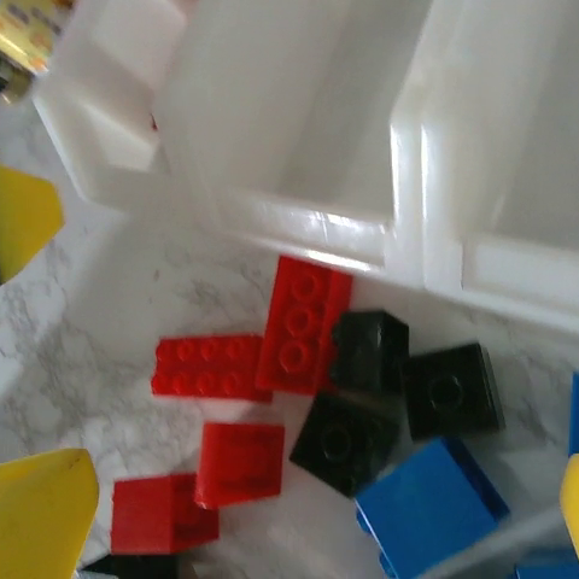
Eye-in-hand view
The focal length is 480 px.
After rotating the image 180 degrees, would the blue lego near <438, 503> be shown lower than the marble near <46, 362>? -> no
When painting this scene from back to front, would the blue lego near <438, 503> be painted before the marble? -> no
Of the blue lego near <438, 503> and the marble, is the marble the one that isn't nearer the camera? -> yes
From the camera's perspective, is 'to the right of the blue lego near <438, 503>' a wrong description of where the marble is? -> yes
With x increasing rightward, is the step dx from the marble to the image centre positive? -> yes
